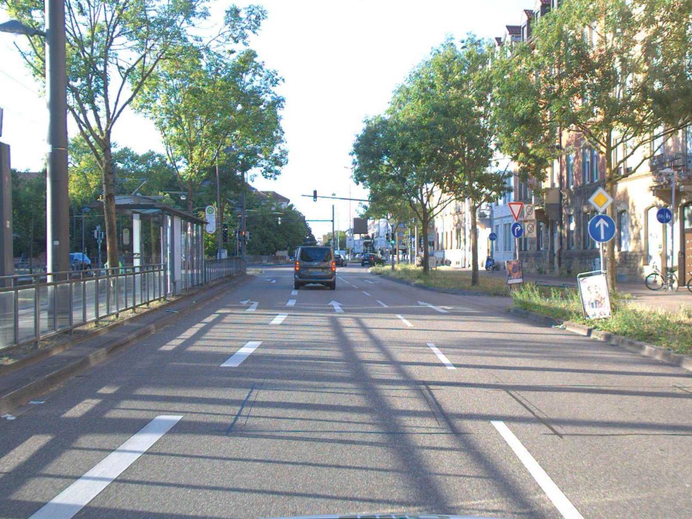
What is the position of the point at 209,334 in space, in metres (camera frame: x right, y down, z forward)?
(-2.67, 1.40, 13.77)

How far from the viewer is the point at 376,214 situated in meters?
56.5

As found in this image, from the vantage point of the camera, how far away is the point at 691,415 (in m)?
7.00

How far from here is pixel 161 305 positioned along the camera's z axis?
57.9ft

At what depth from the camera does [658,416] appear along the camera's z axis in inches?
274

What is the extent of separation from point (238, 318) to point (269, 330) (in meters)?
2.89

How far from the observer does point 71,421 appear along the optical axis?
21.4 feet

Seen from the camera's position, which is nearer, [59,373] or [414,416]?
[414,416]

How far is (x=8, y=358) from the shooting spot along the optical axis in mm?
8693

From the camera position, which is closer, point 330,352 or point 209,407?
point 209,407

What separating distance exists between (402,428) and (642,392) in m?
3.43

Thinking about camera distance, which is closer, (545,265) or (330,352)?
(330,352)

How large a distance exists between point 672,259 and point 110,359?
23.3 metres

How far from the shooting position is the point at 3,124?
993 centimetres

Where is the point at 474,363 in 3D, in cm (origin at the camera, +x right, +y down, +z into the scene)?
(190, 147, 1030)

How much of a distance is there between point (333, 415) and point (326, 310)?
42.3 ft

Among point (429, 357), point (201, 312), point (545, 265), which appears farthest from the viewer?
point (545, 265)

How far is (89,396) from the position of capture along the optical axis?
771cm

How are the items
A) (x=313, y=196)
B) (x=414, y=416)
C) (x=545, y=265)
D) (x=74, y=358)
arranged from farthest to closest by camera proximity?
(x=313, y=196) > (x=545, y=265) > (x=74, y=358) > (x=414, y=416)

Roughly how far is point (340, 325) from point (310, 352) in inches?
182

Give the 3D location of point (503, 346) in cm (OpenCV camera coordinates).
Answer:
(279, 147, 1231)

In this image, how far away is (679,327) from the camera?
1337 centimetres

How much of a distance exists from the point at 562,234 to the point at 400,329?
30.7 metres
